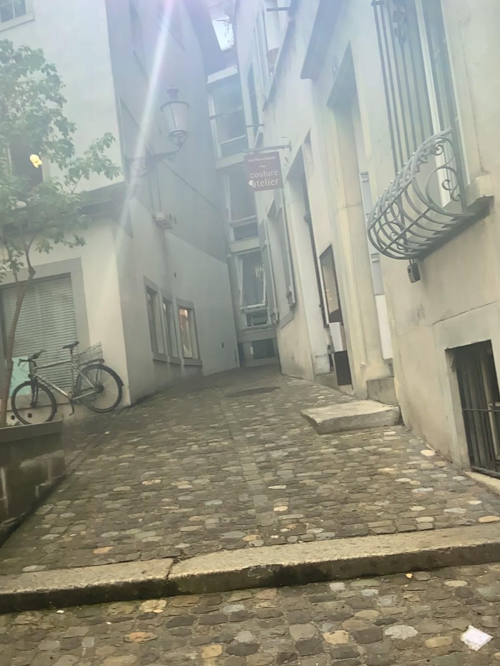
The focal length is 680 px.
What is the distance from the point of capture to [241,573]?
9.86ft

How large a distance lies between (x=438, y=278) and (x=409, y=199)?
33.3 inches

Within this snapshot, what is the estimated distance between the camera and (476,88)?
3204 mm

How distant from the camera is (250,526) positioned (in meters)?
3.49

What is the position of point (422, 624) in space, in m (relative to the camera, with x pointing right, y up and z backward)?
(0.63, -1.07, -2.50)

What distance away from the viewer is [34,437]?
4.32 meters

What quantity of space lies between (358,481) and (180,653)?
1824 mm

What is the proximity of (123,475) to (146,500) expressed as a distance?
622 mm

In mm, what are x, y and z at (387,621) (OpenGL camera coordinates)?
(515, -1083, -2547)

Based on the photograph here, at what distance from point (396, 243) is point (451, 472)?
4.62ft

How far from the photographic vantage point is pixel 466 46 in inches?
128

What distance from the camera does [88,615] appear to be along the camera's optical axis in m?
2.79

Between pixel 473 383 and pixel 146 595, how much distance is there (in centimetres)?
226

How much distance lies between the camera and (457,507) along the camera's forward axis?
340 cm

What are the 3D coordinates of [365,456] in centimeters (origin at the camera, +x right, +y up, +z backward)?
(77, -83, -455)

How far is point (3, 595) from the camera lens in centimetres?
296

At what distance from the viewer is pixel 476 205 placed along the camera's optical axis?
132 inches
